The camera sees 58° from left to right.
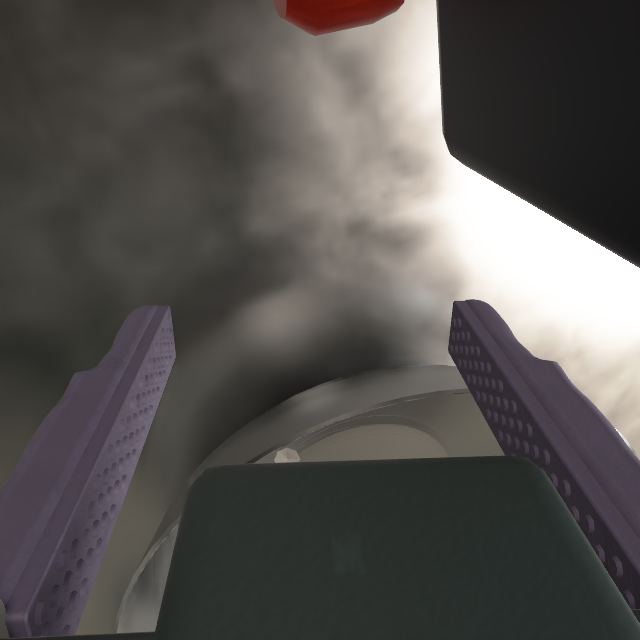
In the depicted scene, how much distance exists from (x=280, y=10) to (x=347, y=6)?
0.075 feet

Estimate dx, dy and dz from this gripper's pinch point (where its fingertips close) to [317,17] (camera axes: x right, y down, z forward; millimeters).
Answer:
(1, -86, -10)

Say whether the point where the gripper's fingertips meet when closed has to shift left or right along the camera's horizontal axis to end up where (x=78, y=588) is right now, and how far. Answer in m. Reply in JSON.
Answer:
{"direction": "left", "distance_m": 0.036}

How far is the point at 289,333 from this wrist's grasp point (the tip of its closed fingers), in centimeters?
16.3

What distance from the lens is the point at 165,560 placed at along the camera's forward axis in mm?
346

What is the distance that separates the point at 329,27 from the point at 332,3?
0.034 feet

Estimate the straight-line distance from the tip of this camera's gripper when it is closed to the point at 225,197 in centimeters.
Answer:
13.8

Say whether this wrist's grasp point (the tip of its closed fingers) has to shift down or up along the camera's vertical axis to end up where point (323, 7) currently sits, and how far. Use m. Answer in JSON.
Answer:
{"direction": "up", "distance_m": 0.087}

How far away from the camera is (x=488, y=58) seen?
0.485 ft

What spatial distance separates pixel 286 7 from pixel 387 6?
2.9 cm

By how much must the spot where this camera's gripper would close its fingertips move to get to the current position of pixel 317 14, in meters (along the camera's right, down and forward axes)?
(0.001, -0.086, -0.011)

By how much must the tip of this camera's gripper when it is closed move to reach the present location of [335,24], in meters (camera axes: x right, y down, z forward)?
(0.006, -0.086, -0.005)

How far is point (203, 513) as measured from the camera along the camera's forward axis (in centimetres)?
4.4

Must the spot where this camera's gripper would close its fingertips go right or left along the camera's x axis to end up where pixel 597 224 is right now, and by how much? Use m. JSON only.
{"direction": "right", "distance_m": 0.061}

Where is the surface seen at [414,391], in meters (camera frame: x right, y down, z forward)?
(0.043, 0.032, 0.260)

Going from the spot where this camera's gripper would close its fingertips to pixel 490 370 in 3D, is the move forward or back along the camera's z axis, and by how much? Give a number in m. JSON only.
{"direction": "back", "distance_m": 0.032}

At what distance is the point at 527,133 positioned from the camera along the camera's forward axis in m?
0.14

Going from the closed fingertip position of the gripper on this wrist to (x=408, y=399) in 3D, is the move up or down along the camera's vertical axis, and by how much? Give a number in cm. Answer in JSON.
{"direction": "down", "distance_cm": 3.3}

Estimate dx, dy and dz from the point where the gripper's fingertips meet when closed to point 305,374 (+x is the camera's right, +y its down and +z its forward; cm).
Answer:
(-0.7, 3.0, 17.9)

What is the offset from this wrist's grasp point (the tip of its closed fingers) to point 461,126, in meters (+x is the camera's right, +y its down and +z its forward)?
(0.045, -0.061, 0.005)
